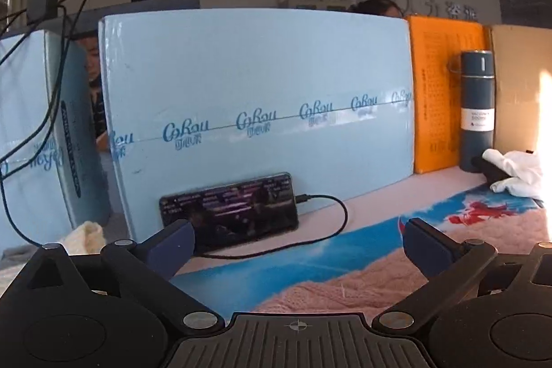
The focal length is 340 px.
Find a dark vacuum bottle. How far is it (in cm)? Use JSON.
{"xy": [477, 111], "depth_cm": 52.7}
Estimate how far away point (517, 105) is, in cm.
57.8
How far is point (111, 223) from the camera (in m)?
0.434
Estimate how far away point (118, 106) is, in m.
0.308
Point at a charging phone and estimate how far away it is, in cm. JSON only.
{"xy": [231, 214], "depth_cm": 37.0}
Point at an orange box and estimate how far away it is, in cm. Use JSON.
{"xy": [446, 93], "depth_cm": 57.0}
